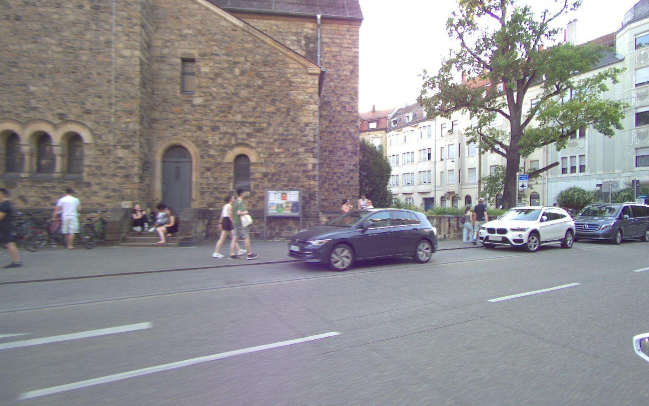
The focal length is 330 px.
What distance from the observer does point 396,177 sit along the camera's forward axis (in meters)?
60.3

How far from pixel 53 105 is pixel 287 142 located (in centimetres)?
832

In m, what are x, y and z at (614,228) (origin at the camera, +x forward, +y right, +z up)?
(15.19, 13.11, -1.01)

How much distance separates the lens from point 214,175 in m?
13.2

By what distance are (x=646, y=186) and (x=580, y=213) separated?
74.4 ft

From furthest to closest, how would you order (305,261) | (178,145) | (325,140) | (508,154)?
(508,154), (325,140), (178,145), (305,261)

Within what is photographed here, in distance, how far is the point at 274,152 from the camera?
13519 millimetres

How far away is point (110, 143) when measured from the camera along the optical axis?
1192 centimetres

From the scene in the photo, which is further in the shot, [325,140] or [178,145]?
[325,140]

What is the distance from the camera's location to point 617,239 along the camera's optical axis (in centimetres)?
1616

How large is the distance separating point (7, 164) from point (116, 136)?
4.05 metres

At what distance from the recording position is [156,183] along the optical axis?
1321 cm

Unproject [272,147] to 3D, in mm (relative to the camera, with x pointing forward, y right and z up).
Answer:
(13539, -2212, 2276)

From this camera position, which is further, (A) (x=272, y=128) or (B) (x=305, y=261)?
(A) (x=272, y=128)

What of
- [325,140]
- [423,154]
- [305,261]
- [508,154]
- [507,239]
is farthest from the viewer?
[423,154]

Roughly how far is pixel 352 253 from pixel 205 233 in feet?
24.3

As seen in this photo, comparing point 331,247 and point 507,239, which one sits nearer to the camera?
point 331,247

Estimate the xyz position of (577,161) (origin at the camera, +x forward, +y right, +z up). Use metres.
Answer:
(35.94, 27.07, 4.52)

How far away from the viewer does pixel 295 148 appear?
13.6 metres

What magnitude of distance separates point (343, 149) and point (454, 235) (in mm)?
6720

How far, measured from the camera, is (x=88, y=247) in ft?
32.3

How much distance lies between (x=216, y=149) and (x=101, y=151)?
3.92m

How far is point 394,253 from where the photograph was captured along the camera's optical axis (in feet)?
28.3
